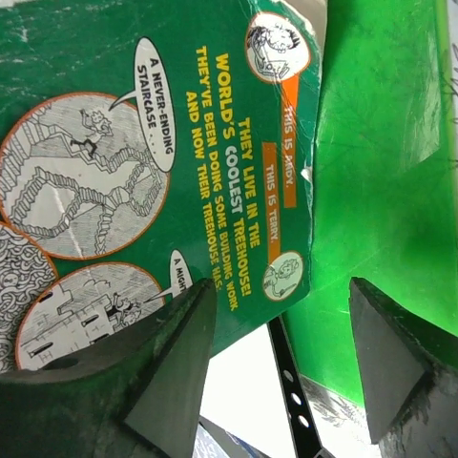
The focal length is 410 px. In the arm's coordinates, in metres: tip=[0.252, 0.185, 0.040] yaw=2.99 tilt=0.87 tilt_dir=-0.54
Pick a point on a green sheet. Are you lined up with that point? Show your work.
Green sheet: pixel (385, 205)
Going straight down, the gripper lands at: (346, 246)
Error right in the picture ≈ 0.015 m
Error up in the picture ≈ 0.025 m
Picture right, in the arm's axes = (cos(yaw), sin(yaw)) = (cos(2.99), sin(2.99)) = (-0.989, 0.151)
Picture up, in the arm's axes = (-sin(yaw), cos(yaw)) = (-0.151, -0.989)
Move = error right * picture right + error up * picture up = 0.015 * (-0.989, 0.151) + 0.025 * (-0.151, -0.989) = (-0.019, -0.022) m
New position = tip + move = (0.252, 0.185) + (-0.019, -0.022) = (0.233, 0.163) m
Distance to move = sqrt((-0.019)^2 + (-0.022)^2) = 0.029 m
Lined up (within 0.02 m)? 0.029 >= 0.02, so no
